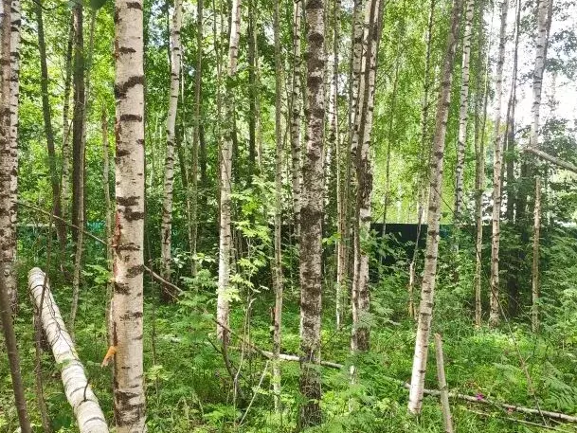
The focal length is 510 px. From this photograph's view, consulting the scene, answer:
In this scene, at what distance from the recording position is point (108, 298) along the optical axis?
406cm

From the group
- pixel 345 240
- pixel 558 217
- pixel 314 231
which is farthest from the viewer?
pixel 558 217

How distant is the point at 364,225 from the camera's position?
6008mm

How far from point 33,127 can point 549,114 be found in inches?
561

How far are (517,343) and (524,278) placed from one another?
379 cm

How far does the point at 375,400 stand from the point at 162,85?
385 inches

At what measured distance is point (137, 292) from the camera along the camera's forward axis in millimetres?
2837

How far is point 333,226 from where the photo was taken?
1052 cm

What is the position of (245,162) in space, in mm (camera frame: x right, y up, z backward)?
(-900, 1154, -11139)

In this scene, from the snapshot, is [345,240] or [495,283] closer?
[345,240]

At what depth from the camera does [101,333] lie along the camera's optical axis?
5521 mm

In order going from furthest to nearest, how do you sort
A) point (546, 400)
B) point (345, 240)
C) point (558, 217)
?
point (558, 217)
point (345, 240)
point (546, 400)

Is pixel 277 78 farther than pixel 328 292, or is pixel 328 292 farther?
pixel 328 292

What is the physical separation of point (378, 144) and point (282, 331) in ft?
32.1

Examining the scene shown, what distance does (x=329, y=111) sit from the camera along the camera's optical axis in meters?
9.63

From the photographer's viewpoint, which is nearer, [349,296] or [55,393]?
[55,393]

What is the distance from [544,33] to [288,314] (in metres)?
7.39

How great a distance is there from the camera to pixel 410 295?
751 centimetres

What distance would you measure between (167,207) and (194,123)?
127 inches

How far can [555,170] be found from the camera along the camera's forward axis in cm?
1032

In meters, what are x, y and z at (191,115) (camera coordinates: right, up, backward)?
(-1.93, 2.03, -10.51)

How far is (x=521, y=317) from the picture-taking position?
31.0 ft

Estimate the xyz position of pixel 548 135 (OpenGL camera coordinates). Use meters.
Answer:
(6.74, 2.08, -12.79)
